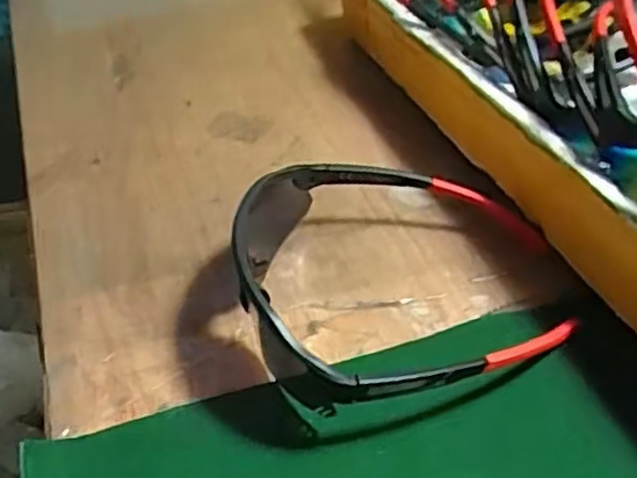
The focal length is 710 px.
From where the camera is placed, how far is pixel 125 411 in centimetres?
33.4

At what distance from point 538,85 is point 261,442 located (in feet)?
0.781

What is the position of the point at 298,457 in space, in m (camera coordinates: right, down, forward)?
(-0.009, 0.096, 0.314)

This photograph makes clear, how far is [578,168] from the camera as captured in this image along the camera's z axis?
352 millimetres

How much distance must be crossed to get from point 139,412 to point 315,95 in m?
0.279

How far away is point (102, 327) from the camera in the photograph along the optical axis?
0.373 meters

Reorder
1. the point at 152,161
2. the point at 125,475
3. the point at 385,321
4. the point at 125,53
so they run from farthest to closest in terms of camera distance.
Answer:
the point at 125,53 > the point at 152,161 > the point at 385,321 > the point at 125,475

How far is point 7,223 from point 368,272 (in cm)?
90.1

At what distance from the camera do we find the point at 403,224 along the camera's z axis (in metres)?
0.425

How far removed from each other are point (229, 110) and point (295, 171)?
0.489 feet

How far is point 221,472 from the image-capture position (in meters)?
0.309

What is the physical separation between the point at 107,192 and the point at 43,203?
0.041m

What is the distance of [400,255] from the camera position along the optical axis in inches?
15.90

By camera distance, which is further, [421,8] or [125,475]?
[421,8]

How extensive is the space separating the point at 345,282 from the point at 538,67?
0.156 m

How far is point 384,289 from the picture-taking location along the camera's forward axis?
0.384m

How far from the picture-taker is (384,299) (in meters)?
0.379

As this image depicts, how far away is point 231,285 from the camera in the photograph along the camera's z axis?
1.272ft

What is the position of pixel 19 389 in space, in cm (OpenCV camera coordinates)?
(-39.1, 19.6, 91.5)

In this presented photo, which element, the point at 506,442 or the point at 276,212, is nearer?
the point at 506,442

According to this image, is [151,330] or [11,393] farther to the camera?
[11,393]

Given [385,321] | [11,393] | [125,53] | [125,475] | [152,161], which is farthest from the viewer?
[11,393]

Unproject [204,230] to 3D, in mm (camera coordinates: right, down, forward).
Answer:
(-68, -5, 426)
